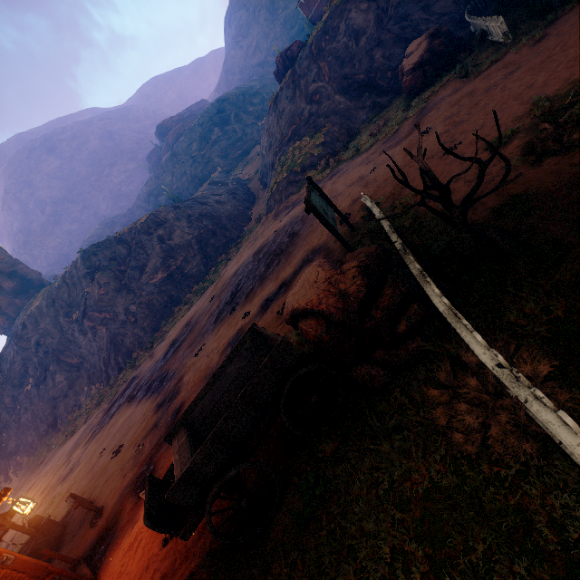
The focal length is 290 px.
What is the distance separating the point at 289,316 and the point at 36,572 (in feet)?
27.2

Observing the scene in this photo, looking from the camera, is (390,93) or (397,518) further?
(390,93)

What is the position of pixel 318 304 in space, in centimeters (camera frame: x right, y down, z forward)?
(43, 21, 441)

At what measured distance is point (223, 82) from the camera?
262ft

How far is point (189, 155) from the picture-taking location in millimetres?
60688

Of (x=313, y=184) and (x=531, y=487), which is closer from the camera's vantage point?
(x=531, y=487)

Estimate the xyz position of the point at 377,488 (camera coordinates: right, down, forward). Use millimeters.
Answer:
(1089, 2477, 3611)

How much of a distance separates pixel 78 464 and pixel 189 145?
60.5 metres

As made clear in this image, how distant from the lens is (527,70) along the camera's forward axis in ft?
27.9

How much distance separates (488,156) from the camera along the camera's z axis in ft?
22.8

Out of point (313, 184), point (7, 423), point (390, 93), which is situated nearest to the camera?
point (313, 184)

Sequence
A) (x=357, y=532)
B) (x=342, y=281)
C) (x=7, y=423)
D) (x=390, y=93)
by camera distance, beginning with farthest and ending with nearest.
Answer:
(x=7, y=423) → (x=390, y=93) → (x=342, y=281) → (x=357, y=532)

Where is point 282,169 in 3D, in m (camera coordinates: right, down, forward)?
(-0.72, -11.34, 27.19)

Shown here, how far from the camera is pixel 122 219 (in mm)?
71125

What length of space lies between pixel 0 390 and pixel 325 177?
50216 mm

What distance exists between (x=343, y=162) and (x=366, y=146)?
285 centimetres

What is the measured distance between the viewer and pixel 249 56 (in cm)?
7100

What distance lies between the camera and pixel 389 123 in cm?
1645

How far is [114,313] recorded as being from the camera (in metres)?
32.2

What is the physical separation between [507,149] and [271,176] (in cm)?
2757

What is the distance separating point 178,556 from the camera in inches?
213

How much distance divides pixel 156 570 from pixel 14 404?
46427mm

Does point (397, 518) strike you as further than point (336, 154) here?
No
